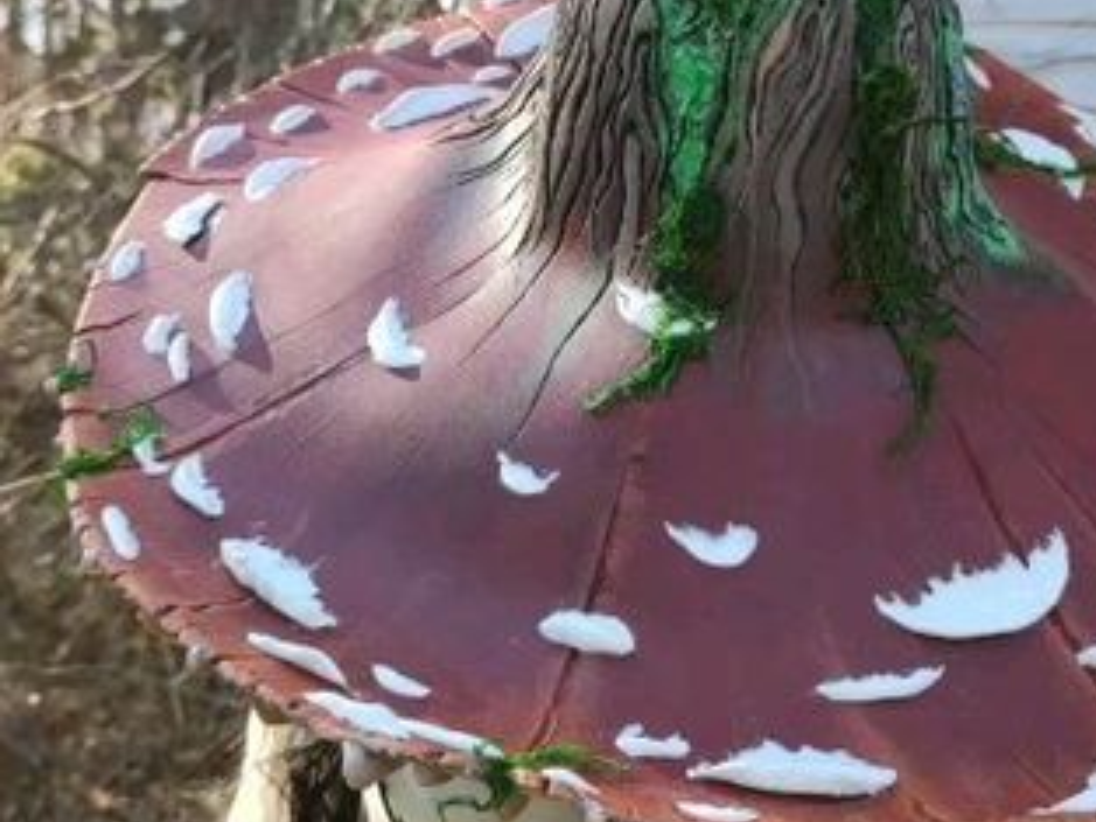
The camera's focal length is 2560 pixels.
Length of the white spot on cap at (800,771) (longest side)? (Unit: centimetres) 7.2 centimetres
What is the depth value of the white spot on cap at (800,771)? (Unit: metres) 0.907 metres
